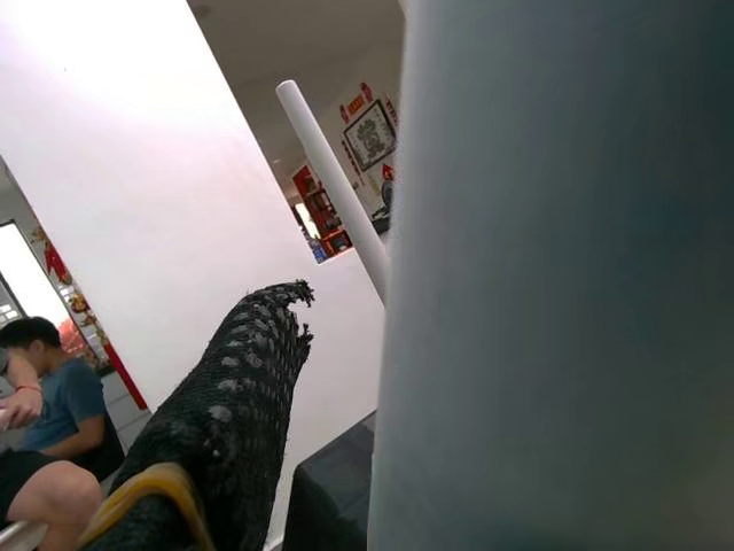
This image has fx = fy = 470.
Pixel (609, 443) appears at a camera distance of 0.050 m.
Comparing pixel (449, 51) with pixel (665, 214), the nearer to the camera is pixel (665, 214).
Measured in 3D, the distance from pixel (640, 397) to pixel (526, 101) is 0.037 m.
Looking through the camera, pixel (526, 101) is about 0.058 m away.
